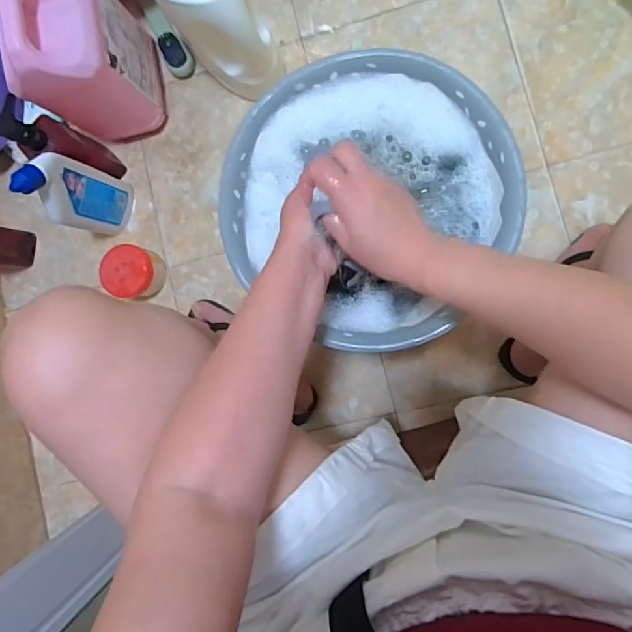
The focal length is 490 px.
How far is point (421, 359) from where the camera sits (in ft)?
2.276

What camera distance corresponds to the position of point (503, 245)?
46.3cm

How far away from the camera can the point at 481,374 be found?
27.15 inches

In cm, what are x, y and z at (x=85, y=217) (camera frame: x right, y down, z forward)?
(-29.8, -12.9, 61.9)

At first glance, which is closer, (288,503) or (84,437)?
(84,437)

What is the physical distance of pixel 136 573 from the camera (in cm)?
24.8

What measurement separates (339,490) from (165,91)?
0.589 metres

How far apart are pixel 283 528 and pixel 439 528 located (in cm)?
11.2

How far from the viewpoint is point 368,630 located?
32.3 cm

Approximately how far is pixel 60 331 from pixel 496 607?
325mm

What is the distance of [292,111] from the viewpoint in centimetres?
48.7

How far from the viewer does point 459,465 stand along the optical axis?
44.9 centimetres

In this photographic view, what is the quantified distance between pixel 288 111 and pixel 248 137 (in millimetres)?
49

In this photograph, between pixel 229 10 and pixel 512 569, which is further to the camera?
pixel 229 10

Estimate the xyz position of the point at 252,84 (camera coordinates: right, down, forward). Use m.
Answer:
(-0.085, -0.310, 0.628)

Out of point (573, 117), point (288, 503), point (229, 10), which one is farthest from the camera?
point (573, 117)

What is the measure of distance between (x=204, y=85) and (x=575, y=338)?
60.9 centimetres

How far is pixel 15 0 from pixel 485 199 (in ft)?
1.680

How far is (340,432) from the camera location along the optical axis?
27.04 inches

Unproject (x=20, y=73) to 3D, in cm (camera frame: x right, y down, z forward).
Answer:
(-30.9, -25.4, 48.5)

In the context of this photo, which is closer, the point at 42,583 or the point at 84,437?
the point at 84,437

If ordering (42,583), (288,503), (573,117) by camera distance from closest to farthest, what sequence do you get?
(288,503)
(42,583)
(573,117)

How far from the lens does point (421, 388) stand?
27.29 inches
